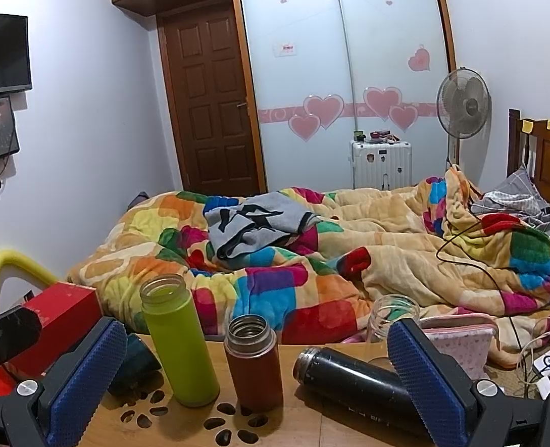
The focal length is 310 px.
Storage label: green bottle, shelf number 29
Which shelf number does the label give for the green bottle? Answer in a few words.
Shelf number 29
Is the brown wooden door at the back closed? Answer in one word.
Yes
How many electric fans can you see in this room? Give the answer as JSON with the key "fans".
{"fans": 1}
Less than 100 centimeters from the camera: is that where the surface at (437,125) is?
No.
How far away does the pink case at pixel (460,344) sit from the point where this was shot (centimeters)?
49 centimeters.
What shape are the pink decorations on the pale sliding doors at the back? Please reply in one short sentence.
They are heart-shaped.
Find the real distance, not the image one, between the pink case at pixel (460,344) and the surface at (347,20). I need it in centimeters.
215 centimeters.
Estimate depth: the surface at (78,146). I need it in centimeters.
164 centimeters.
